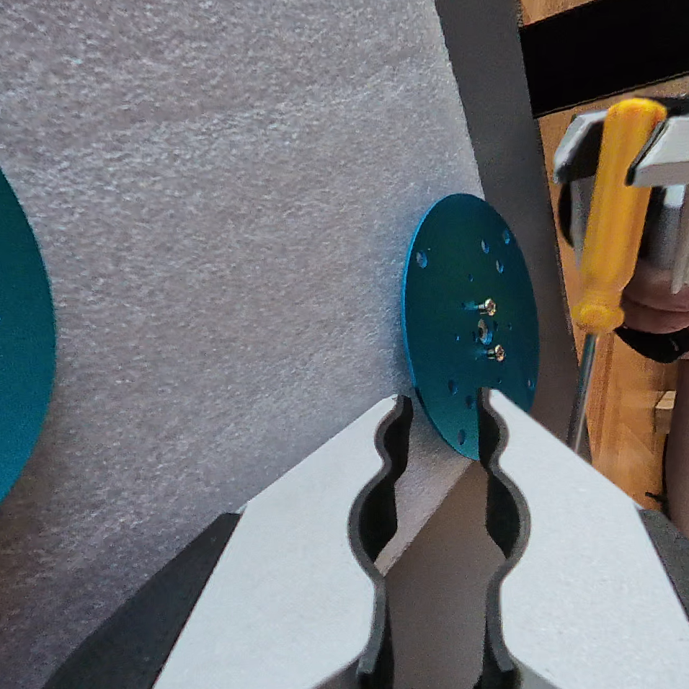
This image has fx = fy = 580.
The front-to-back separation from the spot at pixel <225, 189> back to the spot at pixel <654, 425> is 284.0 centimetres.
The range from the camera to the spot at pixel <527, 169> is 22.4 centimetres.
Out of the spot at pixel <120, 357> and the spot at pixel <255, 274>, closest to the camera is the spot at pixel <120, 357>.
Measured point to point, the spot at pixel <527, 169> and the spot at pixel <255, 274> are 14.2 centimetres apart.
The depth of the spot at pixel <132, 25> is 11.2 centimetres.
